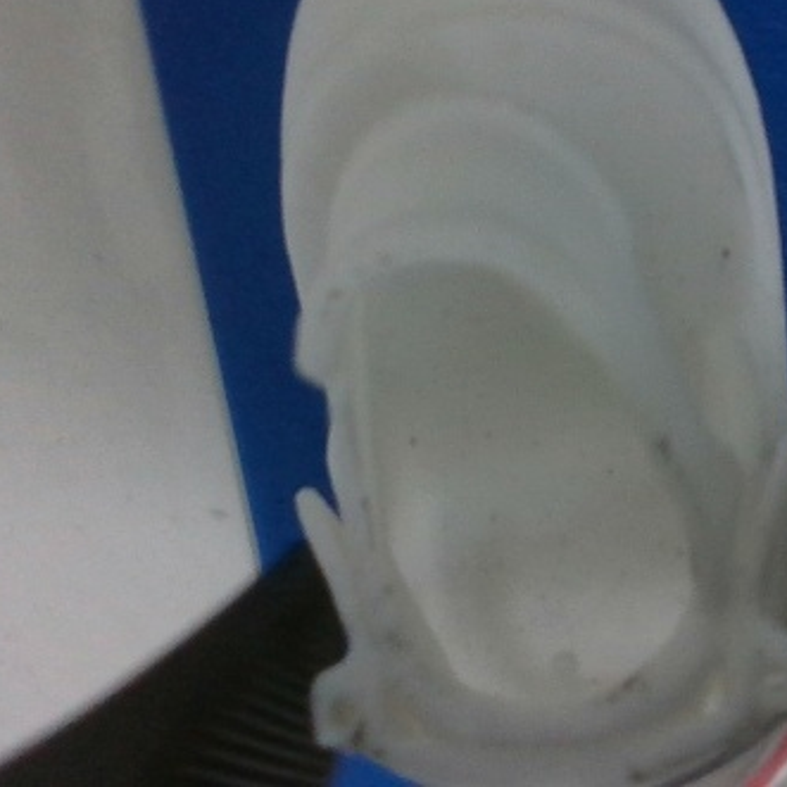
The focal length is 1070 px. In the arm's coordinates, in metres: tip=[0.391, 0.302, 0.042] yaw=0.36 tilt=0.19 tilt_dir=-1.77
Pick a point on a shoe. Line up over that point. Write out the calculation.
Shoe: at (524, 410)
Going straight down, the gripper lands at: (611, 555)
Gap right in the picture ~ -0.012 m
Gap up in the picture ~ 0.017 m
Picture right, in the arm's axes = (cos(yaw), sin(yaw)) = (cos(0.36), sin(0.36)) = (0.936, 0.352)
Picture up, in the arm's axes = (-sin(yaw), cos(yaw)) = (-0.352, 0.936)
Move = gap right * picture right + gap up * picture up = -0.012 * (0.936, 0.352) + 0.017 * (-0.352, 0.936) = (-0.017, 0.012) m
Target = tip + move = (0.391, 0.302) + (-0.017, 0.012) = (0.374, 0.314) m
Length of the move = sqrt((-0.017)**2 + 0.012**2) = 0.021 m
Lined up before moving (within 0.02 m)? 0.021 >= 0.02, so no
